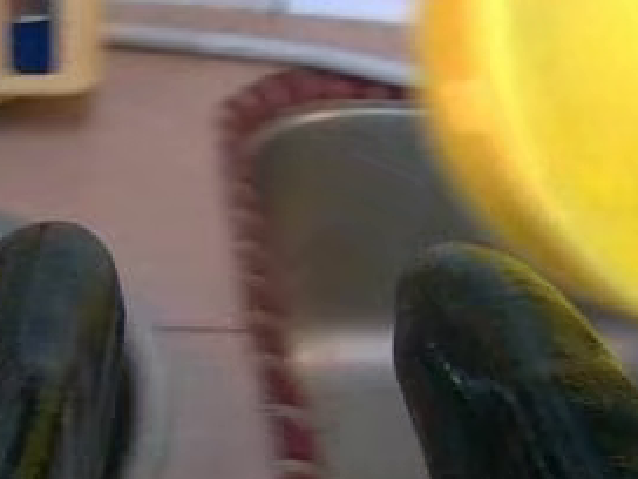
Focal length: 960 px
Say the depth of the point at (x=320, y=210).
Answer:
approximately 446 millimeters
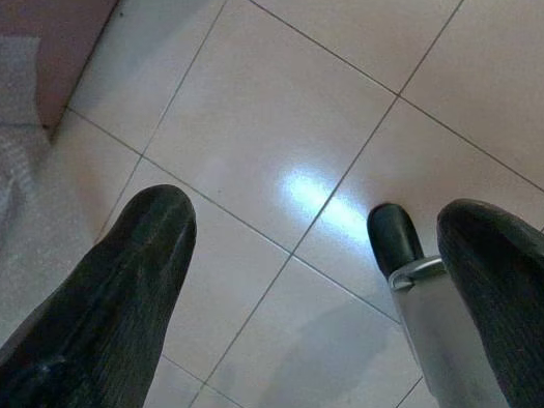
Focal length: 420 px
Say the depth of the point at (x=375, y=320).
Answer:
approximately 685 millimeters
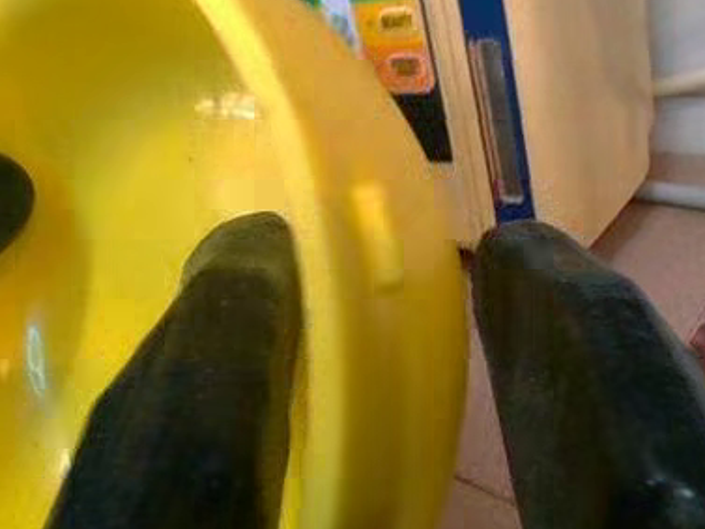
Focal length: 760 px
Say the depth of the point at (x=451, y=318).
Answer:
approximately 85 millimeters
